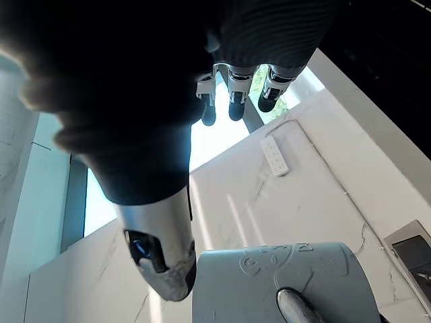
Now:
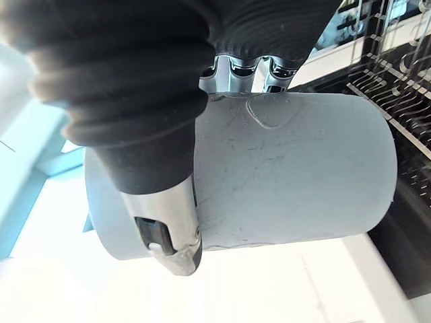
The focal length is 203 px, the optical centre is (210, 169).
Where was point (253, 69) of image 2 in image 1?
on the gripper
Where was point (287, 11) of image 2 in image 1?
on the gripper
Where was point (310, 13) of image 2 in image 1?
on the gripper
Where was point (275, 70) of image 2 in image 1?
on the gripper
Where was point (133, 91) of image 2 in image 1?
on the gripper
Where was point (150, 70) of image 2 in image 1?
on the gripper
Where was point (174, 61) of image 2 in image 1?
on the gripper
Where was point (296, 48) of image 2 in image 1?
on the gripper
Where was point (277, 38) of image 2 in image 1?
on the gripper
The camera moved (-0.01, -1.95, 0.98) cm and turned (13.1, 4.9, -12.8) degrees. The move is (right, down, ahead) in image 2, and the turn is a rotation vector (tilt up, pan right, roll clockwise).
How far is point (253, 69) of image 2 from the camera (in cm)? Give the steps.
In image 1: it moves with the camera, so can't triangulate
Depth ~ 13.8 cm
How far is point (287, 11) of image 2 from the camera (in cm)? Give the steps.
In image 1: it moves with the camera, so can't triangulate
Depth ~ 6.0 cm
